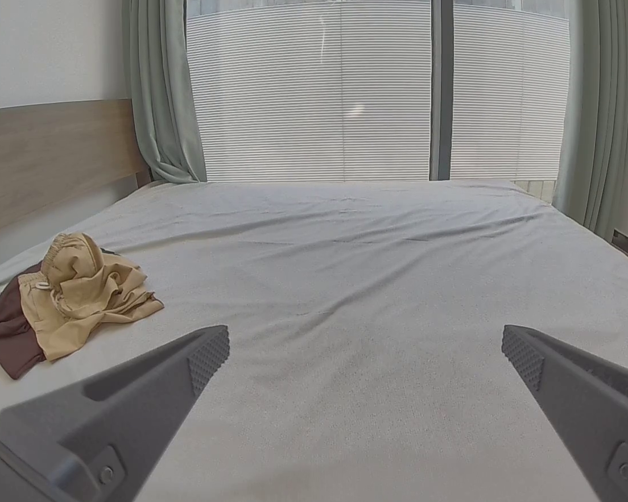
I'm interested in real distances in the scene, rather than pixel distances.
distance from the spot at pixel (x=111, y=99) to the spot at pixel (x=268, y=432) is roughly 157 cm
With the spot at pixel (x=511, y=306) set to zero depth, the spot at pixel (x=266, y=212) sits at 58 cm.
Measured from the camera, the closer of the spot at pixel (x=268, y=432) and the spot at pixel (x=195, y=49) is the spot at pixel (x=268, y=432).
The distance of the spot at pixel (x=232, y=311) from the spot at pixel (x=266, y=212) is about 55 cm.
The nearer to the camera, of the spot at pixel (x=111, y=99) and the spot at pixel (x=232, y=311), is the spot at pixel (x=232, y=311).
